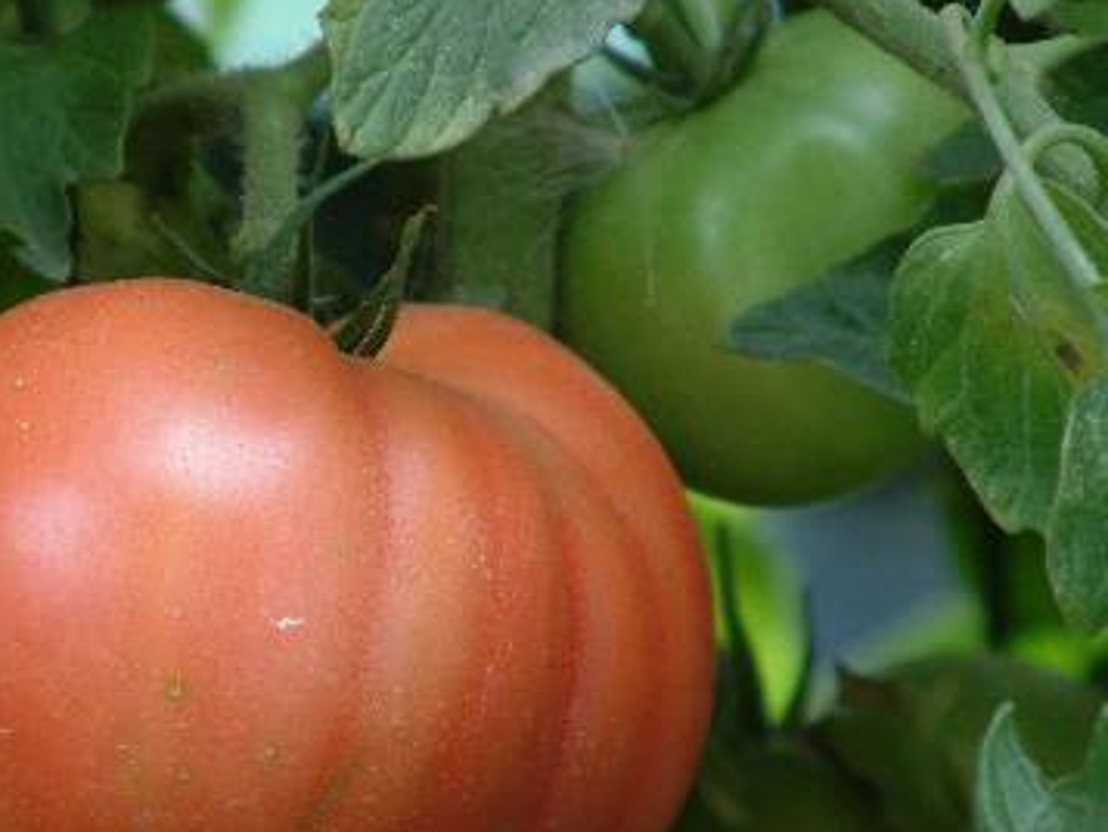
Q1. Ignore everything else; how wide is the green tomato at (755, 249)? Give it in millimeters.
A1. 67

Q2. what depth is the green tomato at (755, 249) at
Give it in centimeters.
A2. 61.2

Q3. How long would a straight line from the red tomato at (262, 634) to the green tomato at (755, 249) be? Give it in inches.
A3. 5.3

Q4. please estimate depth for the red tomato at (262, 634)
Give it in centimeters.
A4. 50.5

